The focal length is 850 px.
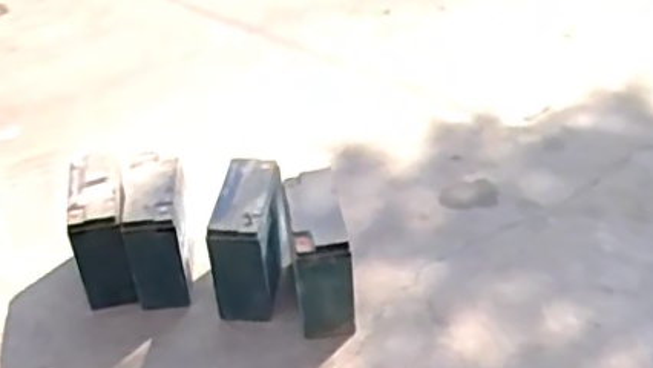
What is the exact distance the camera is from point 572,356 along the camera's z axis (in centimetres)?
115.5

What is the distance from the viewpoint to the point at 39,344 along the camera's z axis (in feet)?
3.824

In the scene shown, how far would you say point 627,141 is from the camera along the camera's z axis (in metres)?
1.601

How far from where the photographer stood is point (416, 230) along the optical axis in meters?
1.398

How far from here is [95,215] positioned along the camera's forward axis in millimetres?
1143

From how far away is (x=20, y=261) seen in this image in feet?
4.179

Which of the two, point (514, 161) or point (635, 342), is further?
point (514, 161)

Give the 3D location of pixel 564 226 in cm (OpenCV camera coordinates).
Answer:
(37.5, 6.8, 139.1)

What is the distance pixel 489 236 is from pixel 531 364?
27.9 cm

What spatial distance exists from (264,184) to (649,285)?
1.872 feet

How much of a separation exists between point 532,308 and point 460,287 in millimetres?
109

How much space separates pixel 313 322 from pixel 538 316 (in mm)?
318

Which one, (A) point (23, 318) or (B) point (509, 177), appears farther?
(B) point (509, 177)

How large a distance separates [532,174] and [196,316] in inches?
25.89

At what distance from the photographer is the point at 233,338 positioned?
1.193m

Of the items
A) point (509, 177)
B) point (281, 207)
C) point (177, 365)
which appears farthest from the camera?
point (509, 177)

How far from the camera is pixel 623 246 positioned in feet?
4.410

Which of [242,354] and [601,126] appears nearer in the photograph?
[242,354]

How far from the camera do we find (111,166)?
119.2cm

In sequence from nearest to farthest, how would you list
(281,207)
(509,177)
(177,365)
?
(177,365) → (281,207) → (509,177)

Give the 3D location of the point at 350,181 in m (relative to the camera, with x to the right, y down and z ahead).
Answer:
(0.040, -0.003, 1.510)

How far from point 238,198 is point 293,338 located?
0.210m

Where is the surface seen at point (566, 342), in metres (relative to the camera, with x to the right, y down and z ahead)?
(0.323, 0.216, 1.178)
